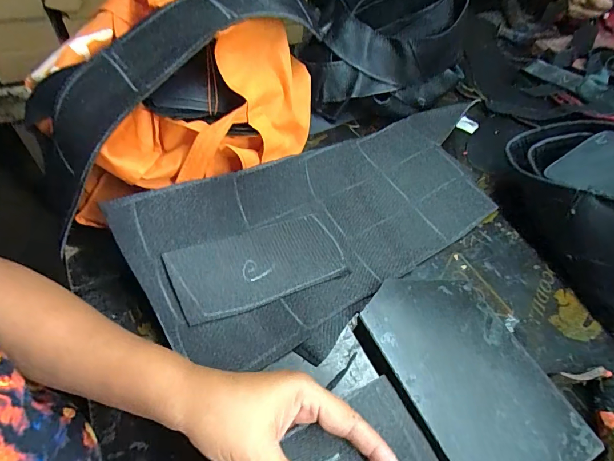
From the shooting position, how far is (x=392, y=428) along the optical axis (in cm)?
26.7

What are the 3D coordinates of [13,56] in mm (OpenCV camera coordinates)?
(-688, -407, 869)

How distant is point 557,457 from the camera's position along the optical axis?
1.008 ft

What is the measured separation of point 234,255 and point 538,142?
40.5 cm

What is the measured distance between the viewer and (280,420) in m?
0.25

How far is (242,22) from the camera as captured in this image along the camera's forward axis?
0.34 meters

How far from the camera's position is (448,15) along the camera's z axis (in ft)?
1.54

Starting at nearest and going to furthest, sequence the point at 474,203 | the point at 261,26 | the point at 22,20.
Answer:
the point at 261,26, the point at 474,203, the point at 22,20

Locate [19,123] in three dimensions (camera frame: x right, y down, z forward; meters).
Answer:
(-0.764, -0.284, 0.983)

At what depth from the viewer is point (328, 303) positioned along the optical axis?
388mm

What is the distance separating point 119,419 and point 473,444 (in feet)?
0.99

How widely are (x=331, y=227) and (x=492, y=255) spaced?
0.656 ft

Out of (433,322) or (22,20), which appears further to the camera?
(22,20)

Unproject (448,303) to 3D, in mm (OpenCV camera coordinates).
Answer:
(147, 76, 384)

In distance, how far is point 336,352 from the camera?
366mm

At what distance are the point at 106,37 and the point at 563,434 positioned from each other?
1.861ft

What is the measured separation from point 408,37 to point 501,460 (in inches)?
18.89

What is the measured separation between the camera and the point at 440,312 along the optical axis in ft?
1.24

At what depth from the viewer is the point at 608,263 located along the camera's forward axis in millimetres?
380

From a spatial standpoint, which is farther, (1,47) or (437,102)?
(1,47)

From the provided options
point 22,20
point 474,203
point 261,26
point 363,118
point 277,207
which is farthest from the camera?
point 22,20

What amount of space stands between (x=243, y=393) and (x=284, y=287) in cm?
15.2

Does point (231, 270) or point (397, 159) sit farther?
point (397, 159)
